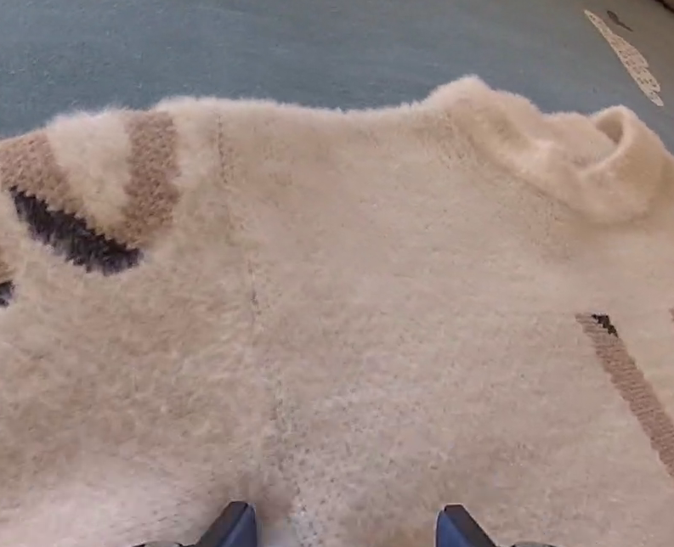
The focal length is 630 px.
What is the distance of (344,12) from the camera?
1.142ft

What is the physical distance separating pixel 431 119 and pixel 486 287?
9.1 cm

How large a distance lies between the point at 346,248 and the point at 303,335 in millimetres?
47

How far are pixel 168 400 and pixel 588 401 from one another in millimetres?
170

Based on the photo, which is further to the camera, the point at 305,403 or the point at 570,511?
the point at 570,511

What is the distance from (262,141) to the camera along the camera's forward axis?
22.6 centimetres

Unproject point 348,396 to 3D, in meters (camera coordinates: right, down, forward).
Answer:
(0.004, 0.037, 0.187)

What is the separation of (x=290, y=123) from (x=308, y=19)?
118 mm

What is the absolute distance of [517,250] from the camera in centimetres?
27.6

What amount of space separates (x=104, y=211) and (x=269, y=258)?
0.174 feet

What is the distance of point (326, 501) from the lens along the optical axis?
0.16m

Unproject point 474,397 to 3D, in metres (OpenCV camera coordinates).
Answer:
(0.048, 0.043, 0.214)

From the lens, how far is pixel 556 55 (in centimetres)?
45.5

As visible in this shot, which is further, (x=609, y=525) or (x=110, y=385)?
(x=609, y=525)

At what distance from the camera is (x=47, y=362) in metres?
0.15

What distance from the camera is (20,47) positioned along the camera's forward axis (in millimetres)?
227

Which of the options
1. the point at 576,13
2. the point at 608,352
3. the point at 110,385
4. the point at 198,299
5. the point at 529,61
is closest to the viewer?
the point at 110,385

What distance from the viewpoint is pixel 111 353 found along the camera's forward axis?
0.523 feet

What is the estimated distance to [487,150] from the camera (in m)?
0.30

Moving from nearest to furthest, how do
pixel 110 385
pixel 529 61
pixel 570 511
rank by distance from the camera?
pixel 110 385, pixel 570 511, pixel 529 61

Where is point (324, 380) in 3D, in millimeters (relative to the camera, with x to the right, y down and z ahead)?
(-4, 31, 185)

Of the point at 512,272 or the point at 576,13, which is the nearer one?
the point at 512,272

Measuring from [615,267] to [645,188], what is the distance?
8.3cm
